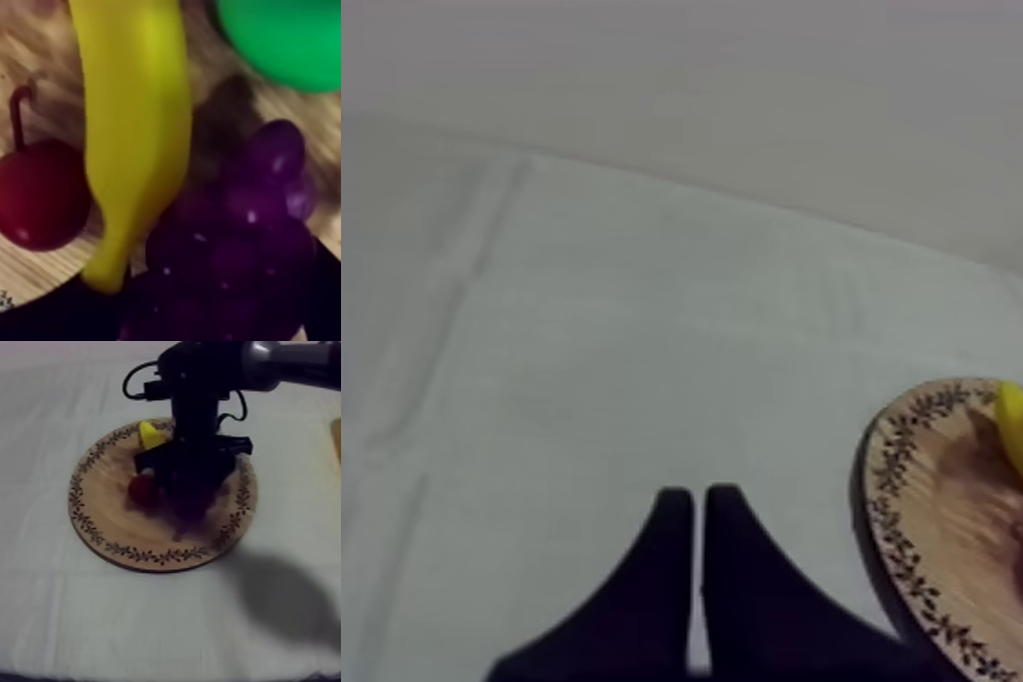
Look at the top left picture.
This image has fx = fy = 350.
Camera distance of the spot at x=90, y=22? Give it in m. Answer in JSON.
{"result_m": 0.104}

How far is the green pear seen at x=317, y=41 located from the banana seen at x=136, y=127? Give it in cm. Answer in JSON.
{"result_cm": 5.9}

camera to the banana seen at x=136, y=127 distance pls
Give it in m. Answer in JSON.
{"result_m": 0.105}

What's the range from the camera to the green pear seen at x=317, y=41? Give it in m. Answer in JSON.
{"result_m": 0.090}

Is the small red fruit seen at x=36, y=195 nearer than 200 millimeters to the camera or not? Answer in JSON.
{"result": true}

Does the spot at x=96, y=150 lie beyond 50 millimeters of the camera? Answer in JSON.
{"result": true}

